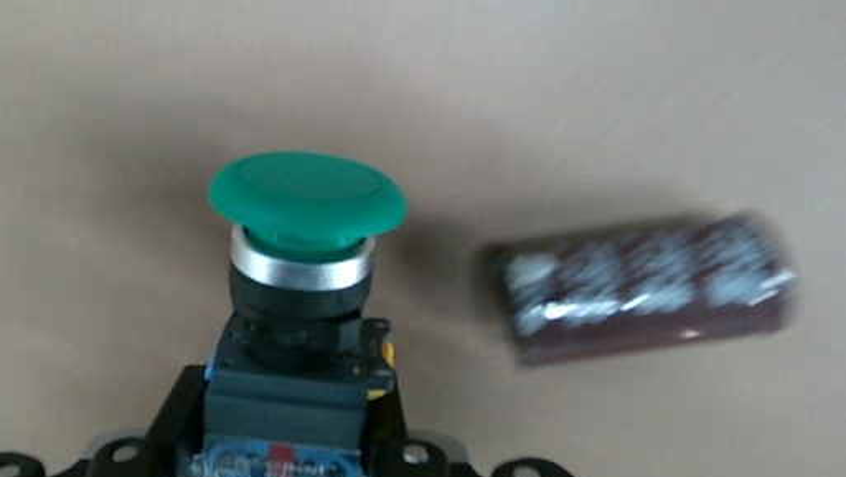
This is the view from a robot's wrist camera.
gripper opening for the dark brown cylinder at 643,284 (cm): 3.0
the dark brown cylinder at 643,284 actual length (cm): 6.4
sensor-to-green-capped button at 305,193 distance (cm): 12.3
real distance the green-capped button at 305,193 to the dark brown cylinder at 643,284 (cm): 7.9
